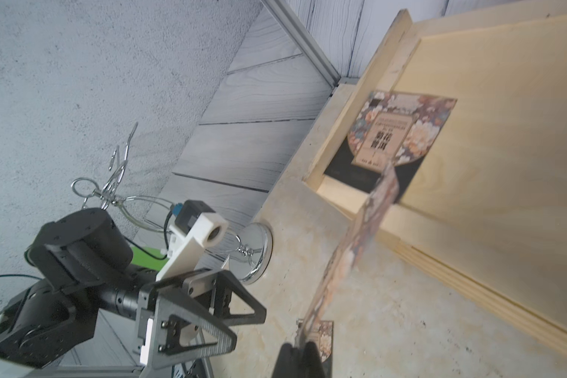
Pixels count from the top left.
From where this photo was taken, how far away is the beige label? Give it in m. Roughly is fine.

0.21 metres

Before I go further, how long is the beige label? Give it in m. Roughly is fine.

0.05 metres

